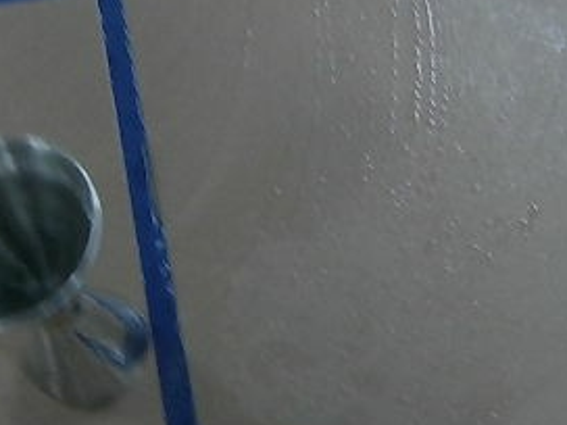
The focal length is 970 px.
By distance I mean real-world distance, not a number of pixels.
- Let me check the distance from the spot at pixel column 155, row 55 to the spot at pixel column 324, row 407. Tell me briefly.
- Around 0.155 m, point to point.
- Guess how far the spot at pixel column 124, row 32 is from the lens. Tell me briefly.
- 0.395 m from the camera.
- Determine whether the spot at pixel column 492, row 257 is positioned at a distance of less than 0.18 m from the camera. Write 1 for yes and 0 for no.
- 0
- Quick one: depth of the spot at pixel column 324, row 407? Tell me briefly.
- About 0.339 m from the camera.
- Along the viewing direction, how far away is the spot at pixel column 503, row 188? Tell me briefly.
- 0.368 m, roughly.
